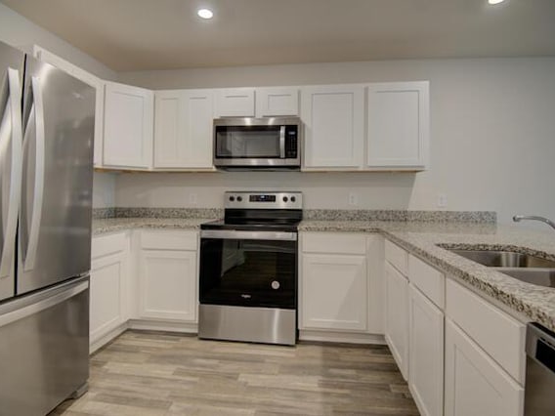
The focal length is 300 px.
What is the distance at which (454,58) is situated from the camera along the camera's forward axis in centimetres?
269

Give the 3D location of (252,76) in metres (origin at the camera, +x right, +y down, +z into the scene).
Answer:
(-0.24, -1.31, 2.97)

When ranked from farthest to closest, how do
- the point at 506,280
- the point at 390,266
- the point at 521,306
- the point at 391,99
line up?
the point at 391,99 > the point at 390,266 > the point at 506,280 > the point at 521,306

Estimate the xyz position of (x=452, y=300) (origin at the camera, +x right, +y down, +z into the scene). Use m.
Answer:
(0.66, 0.35, 1.09)

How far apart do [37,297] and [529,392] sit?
1.89m

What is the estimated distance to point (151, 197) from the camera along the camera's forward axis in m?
3.14

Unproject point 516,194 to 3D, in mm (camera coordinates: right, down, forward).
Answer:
(2207, -122, 2637)

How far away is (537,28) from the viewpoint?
216 centimetres

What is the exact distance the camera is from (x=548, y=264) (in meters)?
1.30

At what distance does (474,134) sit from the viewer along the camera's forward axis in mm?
2686

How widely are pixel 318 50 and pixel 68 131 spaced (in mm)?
2013

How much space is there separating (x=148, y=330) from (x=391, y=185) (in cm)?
253

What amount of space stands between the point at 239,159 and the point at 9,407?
1945 millimetres

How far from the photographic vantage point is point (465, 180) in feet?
8.87

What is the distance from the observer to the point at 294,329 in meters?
2.29

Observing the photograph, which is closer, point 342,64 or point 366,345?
point 366,345

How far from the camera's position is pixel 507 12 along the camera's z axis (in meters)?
1.98

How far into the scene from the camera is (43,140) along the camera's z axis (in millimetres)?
1404

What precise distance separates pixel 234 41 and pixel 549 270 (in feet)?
8.38

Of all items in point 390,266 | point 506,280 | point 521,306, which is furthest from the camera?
point 390,266

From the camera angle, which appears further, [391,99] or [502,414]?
[391,99]

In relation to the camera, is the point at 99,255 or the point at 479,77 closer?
the point at 99,255

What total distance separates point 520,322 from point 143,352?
234 cm
